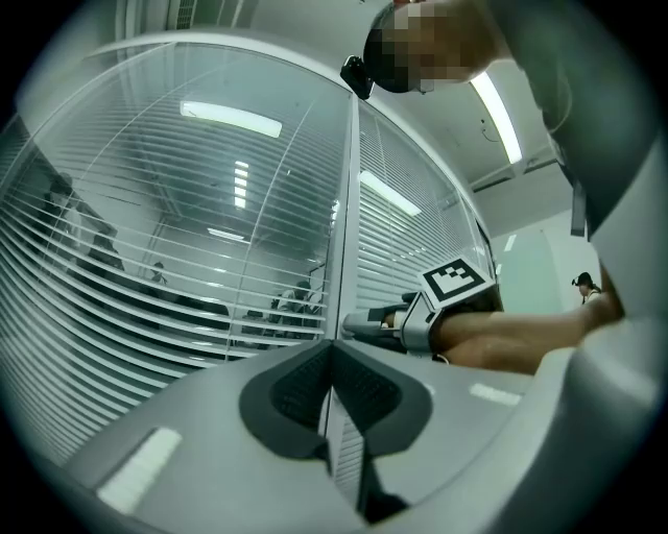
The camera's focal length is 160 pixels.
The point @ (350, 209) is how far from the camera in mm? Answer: 328
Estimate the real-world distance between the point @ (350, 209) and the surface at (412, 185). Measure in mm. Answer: 495
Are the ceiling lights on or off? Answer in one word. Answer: On
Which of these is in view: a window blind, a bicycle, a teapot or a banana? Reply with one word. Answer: Blind
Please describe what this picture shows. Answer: A fisheye view shows dark gripper jaws in front of glass panels with blinds, while a person with a blurred face leans in from the right with a hand on a device bearing a black-and-white square marker.
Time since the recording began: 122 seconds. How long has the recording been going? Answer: The recording has been going for 122 seconds.
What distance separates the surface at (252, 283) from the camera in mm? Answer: 228
